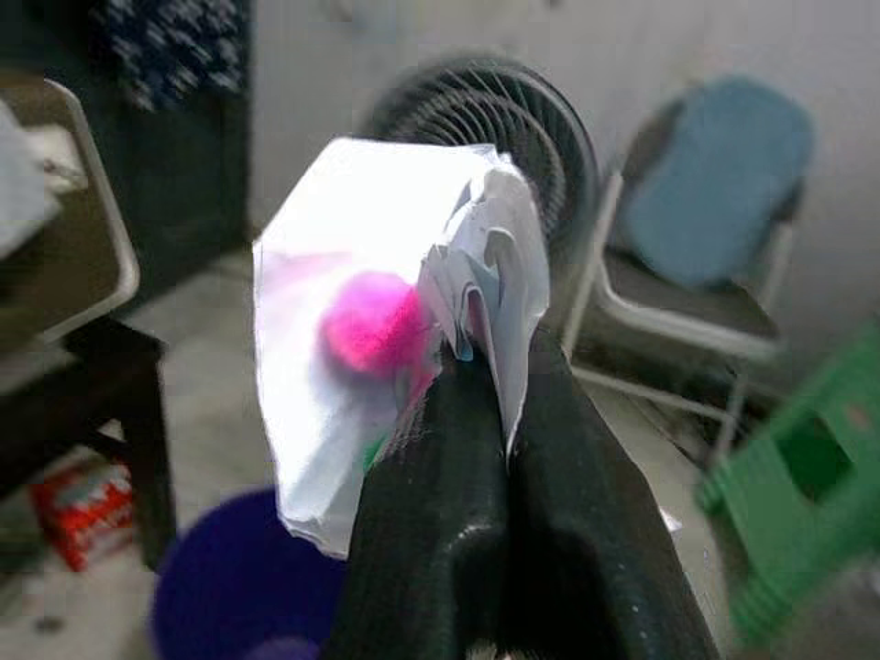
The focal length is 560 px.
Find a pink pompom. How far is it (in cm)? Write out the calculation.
Pixel: (374, 329)
Opposite edges: (352, 367), (407, 285)
Span in pixels = √((407 - 352)² + (367 - 285)²) = 99 px
Actual span ≈ 2.0 cm
Distance from the camera = focal length · actual span / span in pixels = 560 · 2.0 / 99 = 11.3 cm
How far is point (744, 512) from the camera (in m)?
1.038
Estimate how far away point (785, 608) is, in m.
0.909
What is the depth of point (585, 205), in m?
0.562
